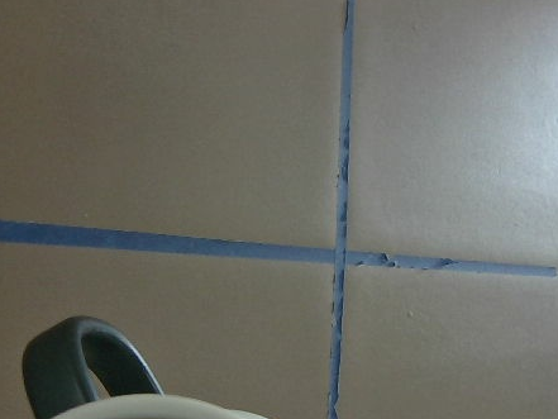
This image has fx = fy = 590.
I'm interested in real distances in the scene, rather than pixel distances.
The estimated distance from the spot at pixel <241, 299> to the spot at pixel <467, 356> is 24.5 centimetres.
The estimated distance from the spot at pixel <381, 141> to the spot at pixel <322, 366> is 17.0 centimetres.
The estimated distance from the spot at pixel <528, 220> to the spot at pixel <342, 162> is 25.7 centimetres.
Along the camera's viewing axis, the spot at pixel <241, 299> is 35.4 centimetres out.
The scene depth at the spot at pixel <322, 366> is 39.2 centimetres.
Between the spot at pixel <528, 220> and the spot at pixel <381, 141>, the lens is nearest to the spot at pixel <381, 141>.
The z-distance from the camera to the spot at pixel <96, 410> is 13.1 centimetres.
